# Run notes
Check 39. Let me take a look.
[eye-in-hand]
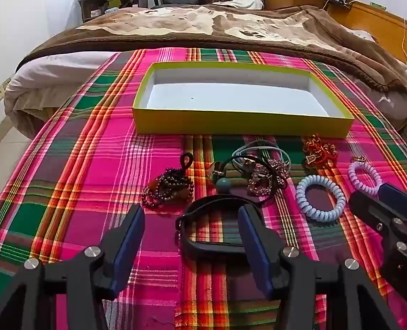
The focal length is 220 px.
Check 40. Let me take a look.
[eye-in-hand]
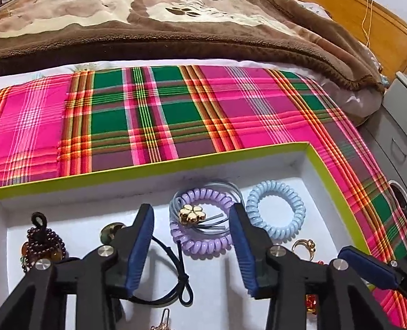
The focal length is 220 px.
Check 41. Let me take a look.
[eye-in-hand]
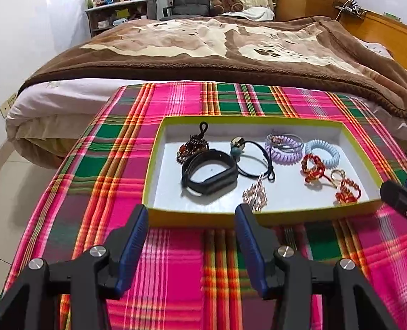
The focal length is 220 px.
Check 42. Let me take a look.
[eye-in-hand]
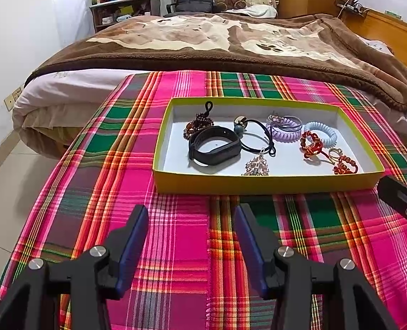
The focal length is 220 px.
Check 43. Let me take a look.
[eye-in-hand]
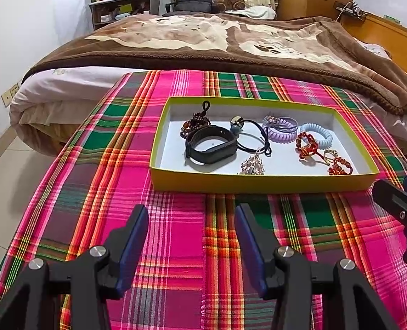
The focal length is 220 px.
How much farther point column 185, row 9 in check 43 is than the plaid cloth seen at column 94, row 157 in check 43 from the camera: 1.70m.
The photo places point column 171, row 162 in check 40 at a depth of 0.15m.
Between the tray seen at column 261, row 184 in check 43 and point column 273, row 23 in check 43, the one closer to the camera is the tray seen at column 261, row 184 in check 43.
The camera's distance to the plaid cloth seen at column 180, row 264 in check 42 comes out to 0.17m.
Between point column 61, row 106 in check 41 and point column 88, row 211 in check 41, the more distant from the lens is point column 61, row 106 in check 41.
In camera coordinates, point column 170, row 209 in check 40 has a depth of 0.16m.
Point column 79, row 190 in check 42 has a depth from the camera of 0.22m.
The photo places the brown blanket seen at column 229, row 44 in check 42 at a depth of 0.81m.
